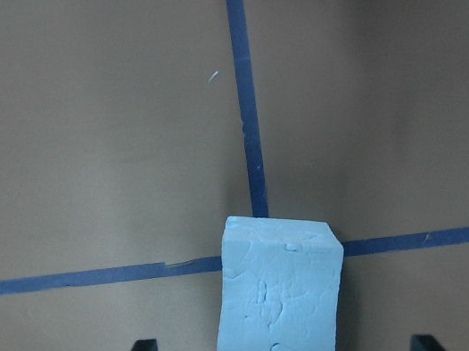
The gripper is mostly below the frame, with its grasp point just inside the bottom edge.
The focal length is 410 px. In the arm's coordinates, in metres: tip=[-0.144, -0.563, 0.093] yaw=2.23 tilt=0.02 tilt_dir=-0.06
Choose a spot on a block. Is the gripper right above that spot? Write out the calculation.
Block: at (281, 263)
Spot straight below the gripper: (276, 306)
Error right in the image: about 0.002 m
Error up in the image: about 0.021 m
Image right, in the arm's axes = (cos(yaw), sin(yaw)) = (cos(2.23), sin(2.23)) = (-0.612, 0.790)
Image up, in the arm's axes = (-sin(yaw), cos(yaw)) = (-0.790, -0.612)
Move = error right * image right + error up * image up = 0.002 * (-0.612, 0.790) + 0.021 * (-0.790, -0.612) = (-0.018, -0.011) m
Target = tip + move = (-0.144, -0.563) + (-0.018, -0.011) = (-0.162, -0.574) m
Length of the move = sqrt((-0.018)^2 + (-0.011)^2) = 0.021 m
Lined up (within 0.02 m)? 0.021 >= 0.02, so no
